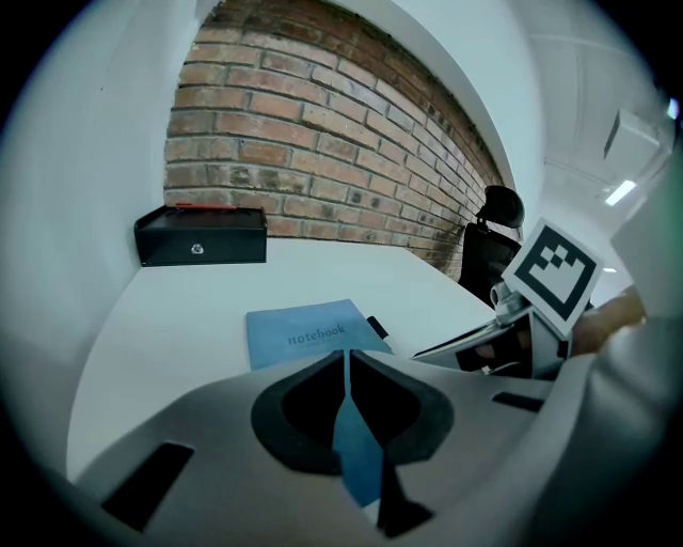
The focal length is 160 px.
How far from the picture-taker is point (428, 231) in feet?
2.383

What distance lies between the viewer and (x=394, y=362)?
0.269 feet

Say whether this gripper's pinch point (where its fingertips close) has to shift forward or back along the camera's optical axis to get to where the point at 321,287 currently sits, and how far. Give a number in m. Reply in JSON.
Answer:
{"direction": "forward", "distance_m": 0.169}

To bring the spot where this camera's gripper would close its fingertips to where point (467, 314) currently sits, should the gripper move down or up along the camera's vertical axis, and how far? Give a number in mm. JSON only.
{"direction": "down", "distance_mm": 48}

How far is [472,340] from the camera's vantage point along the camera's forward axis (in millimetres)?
101

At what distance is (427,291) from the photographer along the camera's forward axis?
373 millimetres

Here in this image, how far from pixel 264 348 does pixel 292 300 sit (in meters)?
0.093

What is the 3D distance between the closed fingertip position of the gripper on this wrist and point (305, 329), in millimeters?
91

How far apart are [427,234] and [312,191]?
0.598 meters

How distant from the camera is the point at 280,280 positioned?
0.873 ft

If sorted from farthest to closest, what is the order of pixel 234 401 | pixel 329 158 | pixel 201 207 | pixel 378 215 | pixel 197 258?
pixel 378 215
pixel 329 158
pixel 201 207
pixel 197 258
pixel 234 401

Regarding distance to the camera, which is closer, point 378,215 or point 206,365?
point 206,365

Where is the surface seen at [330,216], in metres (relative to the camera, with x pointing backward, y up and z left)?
(-0.463, 0.165, 0.040)

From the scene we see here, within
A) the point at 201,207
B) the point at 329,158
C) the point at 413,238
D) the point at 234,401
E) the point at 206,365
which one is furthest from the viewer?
the point at 413,238

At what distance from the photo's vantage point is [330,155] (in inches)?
14.52

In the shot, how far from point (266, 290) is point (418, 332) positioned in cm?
25.0

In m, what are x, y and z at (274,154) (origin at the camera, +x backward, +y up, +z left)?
(-0.311, 0.274, 0.160)

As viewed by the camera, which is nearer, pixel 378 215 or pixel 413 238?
pixel 378 215

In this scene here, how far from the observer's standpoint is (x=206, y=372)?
0.111 meters

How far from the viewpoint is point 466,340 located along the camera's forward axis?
4.20 inches

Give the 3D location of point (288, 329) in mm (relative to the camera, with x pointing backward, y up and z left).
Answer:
(-175, -67, 64)

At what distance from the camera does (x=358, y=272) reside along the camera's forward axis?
36.2 centimetres

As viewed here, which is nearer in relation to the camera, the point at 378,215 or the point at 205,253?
the point at 205,253

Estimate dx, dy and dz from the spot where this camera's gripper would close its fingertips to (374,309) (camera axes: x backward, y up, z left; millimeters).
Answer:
(-154, -9, -43)

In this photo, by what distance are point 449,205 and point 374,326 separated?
820 mm

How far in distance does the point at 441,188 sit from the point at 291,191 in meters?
0.648

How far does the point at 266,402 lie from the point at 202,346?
5.82 inches
